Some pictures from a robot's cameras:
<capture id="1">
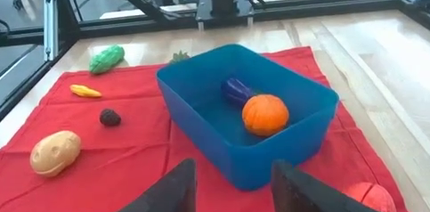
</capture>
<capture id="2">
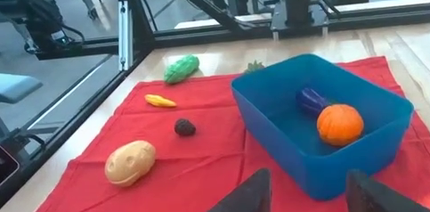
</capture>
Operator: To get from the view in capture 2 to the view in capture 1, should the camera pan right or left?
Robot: right
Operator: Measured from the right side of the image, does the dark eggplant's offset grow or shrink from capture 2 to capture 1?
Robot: grow
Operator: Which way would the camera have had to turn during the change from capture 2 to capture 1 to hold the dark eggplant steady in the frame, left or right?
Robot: left
